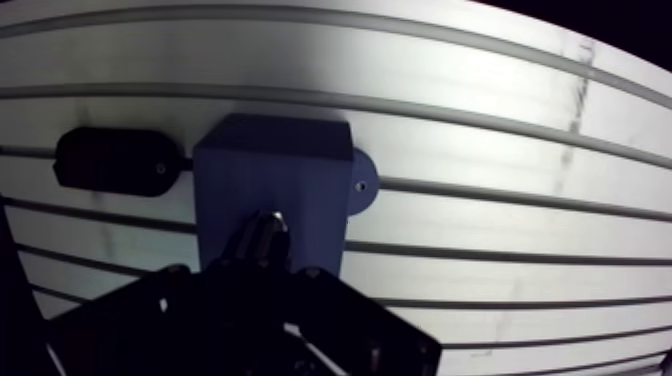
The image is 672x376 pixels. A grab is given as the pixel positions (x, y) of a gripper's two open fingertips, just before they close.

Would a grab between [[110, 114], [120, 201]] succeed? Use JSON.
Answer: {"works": true}

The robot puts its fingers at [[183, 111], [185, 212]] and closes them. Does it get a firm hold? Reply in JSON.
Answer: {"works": false, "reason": "slips"}

